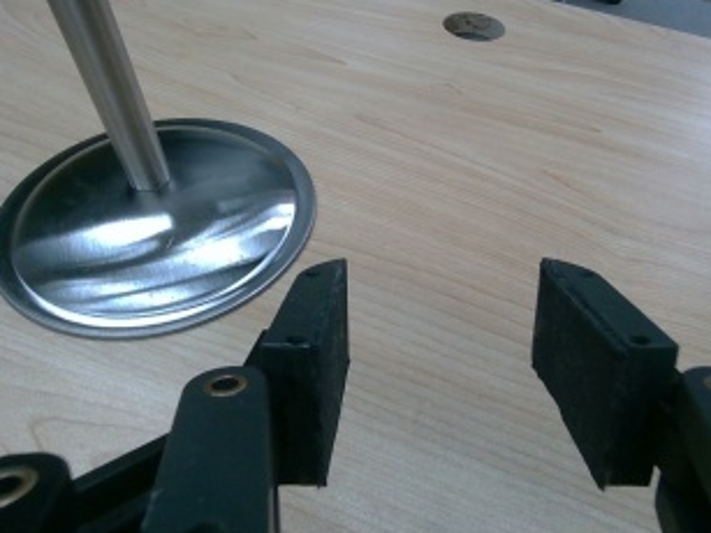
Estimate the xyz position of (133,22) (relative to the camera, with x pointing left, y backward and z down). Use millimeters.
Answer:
(161, -379, -178)

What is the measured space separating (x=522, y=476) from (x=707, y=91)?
0.315m

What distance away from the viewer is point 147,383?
19.4cm

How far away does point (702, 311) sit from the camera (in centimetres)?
21.2

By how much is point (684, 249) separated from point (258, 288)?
206 mm

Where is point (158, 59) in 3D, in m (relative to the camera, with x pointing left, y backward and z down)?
(0.130, -0.347, -0.138)

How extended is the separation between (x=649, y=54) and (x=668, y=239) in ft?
0.663

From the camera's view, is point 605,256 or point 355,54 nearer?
point 605,256

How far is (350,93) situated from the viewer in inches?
12.65

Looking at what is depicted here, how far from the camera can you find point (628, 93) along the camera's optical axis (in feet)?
1.072

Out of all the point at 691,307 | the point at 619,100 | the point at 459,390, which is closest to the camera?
the point at 459,390

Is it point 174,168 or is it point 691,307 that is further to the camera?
point 174,168

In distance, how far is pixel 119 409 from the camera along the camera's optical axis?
0.188 metres

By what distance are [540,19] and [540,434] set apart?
35.1 centimetres

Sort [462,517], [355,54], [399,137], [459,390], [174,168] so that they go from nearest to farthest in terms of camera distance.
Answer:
1. [462,517]
2. [459,390]
3. [174,168]
4. [399,137]
5. [355,54]

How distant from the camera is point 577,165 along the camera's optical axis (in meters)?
0.278

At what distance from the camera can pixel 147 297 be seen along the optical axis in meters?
0.215

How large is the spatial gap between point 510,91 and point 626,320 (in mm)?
288

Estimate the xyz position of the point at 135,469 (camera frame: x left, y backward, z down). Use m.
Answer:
(0.029, -0.069, 0.027)

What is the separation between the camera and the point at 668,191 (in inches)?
10.37

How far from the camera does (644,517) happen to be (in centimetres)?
16.0

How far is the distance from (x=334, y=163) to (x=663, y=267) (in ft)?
0.576

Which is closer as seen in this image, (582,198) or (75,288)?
(75,288)
